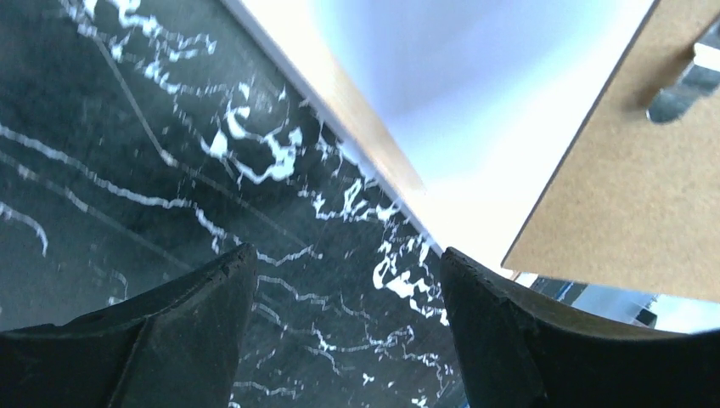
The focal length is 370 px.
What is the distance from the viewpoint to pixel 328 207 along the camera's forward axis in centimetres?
19.2

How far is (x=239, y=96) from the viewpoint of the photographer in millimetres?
145

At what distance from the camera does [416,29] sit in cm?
17.2

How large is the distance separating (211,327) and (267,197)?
78mm

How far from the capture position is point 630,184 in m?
0.089

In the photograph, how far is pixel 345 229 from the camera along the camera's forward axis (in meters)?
0.205

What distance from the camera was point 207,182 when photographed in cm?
15.2

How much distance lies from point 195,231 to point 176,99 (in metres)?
0.056

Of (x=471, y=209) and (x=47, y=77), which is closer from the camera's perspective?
(x=47, y=77)

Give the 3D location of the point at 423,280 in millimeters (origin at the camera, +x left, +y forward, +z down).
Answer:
(-51, 268, 53)

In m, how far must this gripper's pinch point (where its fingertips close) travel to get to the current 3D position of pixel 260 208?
0.049

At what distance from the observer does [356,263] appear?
8.71 inches

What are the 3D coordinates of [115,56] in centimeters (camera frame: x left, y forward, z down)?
(7.7, 11.8, -4.9)

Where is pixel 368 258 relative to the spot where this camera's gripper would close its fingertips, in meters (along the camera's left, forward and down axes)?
(-0.012, 0.076, 0.014)

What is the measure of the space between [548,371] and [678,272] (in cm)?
7.1

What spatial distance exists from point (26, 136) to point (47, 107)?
1.1 centimetres

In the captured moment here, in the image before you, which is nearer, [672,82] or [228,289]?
[672,82]

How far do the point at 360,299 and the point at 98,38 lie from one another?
18.7 centimetres

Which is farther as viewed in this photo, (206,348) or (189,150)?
(189,150)

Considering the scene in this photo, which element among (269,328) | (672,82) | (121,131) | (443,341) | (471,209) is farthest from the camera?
(443,341)

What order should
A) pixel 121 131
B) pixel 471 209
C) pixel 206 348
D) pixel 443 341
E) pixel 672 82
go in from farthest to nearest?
1. pixel 443 341
2. pixel 471 209
3. pixel 121 131
4. pixel 206 348
5. pixel 672 82

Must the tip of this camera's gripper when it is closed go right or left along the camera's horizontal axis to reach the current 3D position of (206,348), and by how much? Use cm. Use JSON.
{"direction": "left", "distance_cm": 3.7}

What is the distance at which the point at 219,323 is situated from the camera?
4.25 inches

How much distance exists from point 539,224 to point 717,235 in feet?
0.134

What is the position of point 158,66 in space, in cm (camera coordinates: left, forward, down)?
(6.7, 12.6, -4.9)

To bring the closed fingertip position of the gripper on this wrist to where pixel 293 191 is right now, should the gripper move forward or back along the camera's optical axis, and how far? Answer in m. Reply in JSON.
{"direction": "forward", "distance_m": 0.027}

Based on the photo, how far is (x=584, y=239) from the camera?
0.349 feet
